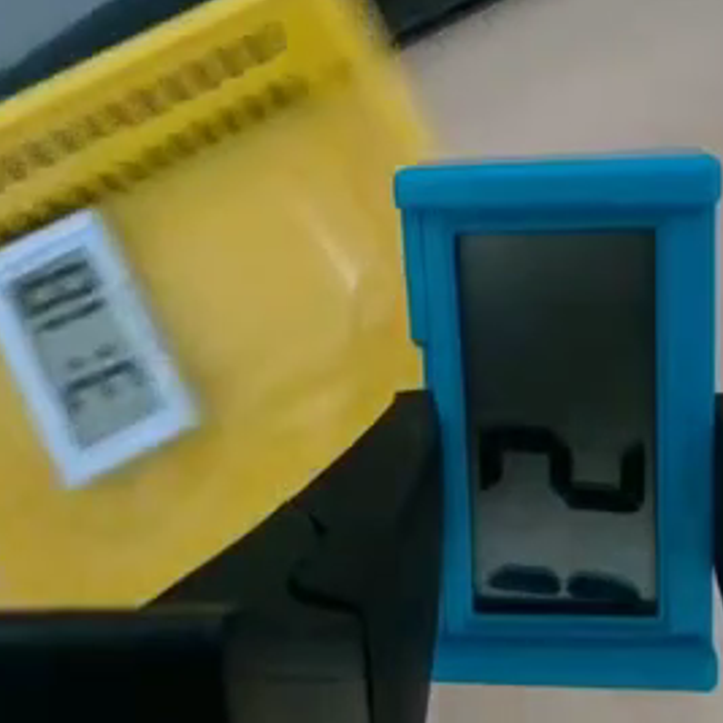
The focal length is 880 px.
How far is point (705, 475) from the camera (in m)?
0.098
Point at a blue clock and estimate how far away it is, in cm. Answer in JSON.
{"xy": [559, 412], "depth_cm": 10.1}
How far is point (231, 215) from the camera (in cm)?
24.3
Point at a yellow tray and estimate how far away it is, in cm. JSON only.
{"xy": [280, 291], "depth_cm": 24.1}
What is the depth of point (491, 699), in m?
0.232
